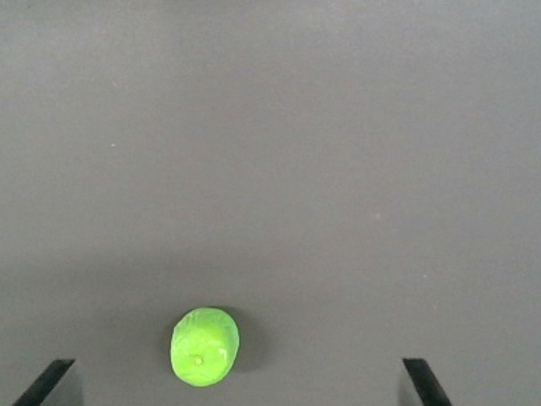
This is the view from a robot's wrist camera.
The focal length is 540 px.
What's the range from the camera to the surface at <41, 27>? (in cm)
54.7cm.
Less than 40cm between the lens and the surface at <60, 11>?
No.
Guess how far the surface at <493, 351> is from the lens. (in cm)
61.0cm.
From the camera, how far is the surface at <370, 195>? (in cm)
57.6cm.
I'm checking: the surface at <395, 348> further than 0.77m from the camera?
No.
